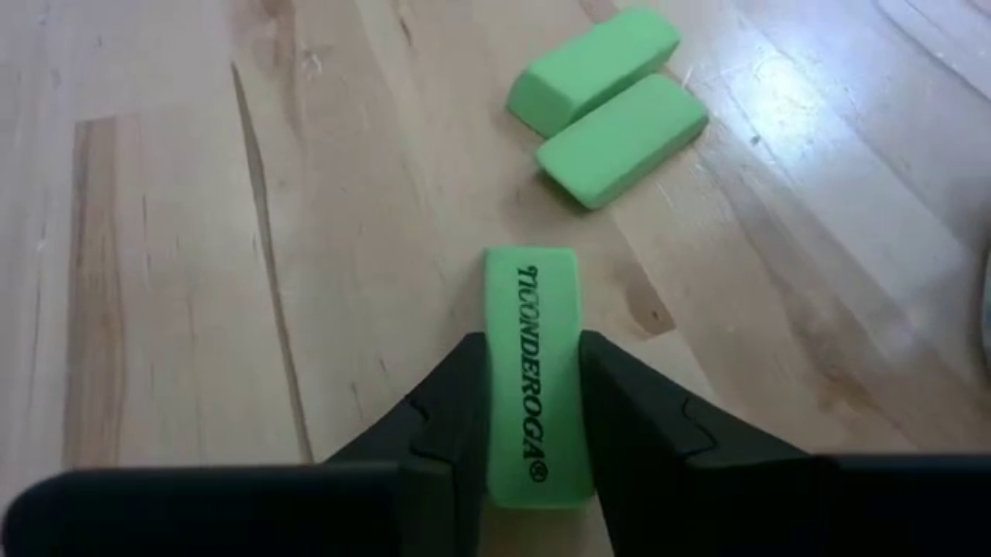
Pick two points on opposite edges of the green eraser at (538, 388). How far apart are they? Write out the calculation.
Real size ≈ 5.3 cm
Endpoints: (536, 247), (540, 507)
Size in pixels = √((540 - 536)² + (507 - 247)²) = 260 px
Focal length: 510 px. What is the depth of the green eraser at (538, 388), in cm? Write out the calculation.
Depth = focal length × real size / size in pixels = 510 × 5.3 / 260 = 10.4 cm
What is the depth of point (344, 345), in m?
0.109
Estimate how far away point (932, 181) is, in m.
0.143
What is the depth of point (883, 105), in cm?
15.9
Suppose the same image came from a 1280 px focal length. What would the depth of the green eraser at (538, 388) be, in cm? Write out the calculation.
Depth = focal length × real size / size in pixels = 1280 × 5.3 / 260 = 26.1 cm
